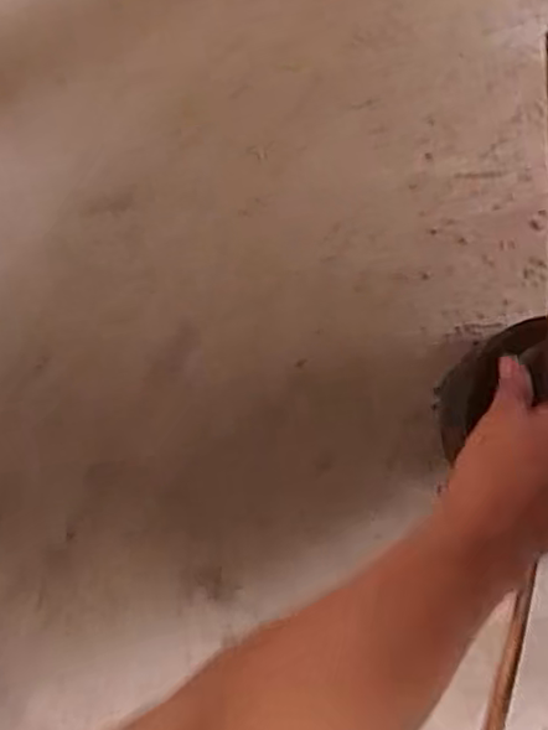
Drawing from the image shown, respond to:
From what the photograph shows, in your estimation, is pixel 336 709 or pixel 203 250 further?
pixel 203 250

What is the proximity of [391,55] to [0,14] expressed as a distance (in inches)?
14.94

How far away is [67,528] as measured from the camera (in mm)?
613

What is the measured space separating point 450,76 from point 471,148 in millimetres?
76

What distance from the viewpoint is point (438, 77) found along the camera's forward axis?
0.72 meters

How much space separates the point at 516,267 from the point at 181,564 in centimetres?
38.9

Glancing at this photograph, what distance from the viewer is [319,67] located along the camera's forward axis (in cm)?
71.7

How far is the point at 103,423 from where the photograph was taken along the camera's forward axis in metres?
0.63

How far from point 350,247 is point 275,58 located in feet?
0.67

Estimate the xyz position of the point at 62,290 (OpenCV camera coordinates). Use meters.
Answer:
(-0.187, -0.066, 0.638)

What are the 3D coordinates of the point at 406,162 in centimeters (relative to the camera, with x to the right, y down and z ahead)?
(12.0, -18.7, 69.9)

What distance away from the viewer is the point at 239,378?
648 millimetres

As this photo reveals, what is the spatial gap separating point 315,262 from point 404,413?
0.15m

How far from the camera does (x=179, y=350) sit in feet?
2.12

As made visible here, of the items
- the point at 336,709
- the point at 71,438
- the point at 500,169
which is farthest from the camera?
the point at 500,169

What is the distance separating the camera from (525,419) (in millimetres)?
483

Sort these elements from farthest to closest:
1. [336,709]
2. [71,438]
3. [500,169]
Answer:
[500,169]
[71,438]
[336,709]

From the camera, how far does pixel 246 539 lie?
24.13 inches

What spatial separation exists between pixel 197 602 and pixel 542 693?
279 mm

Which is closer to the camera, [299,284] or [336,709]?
[336,709]

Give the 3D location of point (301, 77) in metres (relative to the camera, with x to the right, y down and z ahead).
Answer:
(0.026, -0.278, 0.714)

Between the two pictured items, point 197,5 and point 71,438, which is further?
point 197,5

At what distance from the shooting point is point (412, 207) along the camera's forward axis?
0.69 metres
